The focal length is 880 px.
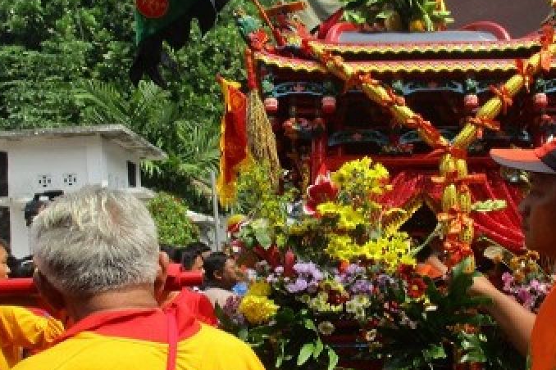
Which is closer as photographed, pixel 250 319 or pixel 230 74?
pixel 250 319

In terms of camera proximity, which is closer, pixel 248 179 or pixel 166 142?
pixel 248 179

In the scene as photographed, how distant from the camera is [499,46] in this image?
16.8 ft

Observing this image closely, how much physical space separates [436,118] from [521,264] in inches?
66.1

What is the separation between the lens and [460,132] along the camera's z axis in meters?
5.14

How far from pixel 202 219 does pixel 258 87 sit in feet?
56.7

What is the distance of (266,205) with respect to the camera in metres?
4.26

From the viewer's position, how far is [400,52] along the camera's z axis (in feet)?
16.8

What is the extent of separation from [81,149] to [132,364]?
19224 millimetres

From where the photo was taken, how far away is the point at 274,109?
5.06 meters

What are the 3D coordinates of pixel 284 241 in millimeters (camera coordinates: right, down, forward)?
(29, 265, 4107)

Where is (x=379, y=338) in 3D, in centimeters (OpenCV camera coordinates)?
(47, 72, 410)

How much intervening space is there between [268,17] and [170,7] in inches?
36.8

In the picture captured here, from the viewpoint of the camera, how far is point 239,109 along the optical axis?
564 centimetres

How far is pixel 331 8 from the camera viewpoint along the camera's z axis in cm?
797

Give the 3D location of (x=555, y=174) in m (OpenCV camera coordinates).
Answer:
(0.59, -0.02, 1.83)

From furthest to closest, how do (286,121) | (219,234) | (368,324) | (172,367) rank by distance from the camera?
(219,234) → (286,121) → (368,324) → (172,367)

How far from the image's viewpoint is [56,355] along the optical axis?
5.15 feet

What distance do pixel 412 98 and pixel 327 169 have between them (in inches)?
27.8

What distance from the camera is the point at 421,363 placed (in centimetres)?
400

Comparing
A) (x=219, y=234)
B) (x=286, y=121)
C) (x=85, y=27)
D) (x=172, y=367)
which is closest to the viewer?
(x=172, y=367)

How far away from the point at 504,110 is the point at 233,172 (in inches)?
77.1
